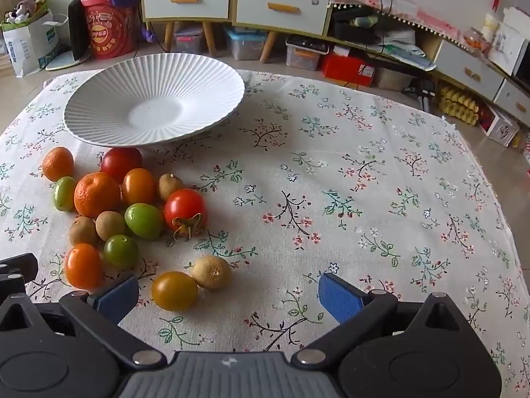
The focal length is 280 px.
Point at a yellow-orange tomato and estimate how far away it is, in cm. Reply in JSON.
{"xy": [173, 290], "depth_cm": 17.3}
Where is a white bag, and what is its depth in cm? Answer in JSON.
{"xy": [32, 45], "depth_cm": 96.9}
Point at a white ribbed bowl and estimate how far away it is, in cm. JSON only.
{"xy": [150, 99], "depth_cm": 32.4}
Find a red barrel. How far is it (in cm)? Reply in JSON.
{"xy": [109, 23], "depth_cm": 97.6}
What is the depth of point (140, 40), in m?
1.16
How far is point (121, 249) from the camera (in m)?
0.19
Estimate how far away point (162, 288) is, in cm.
17.4
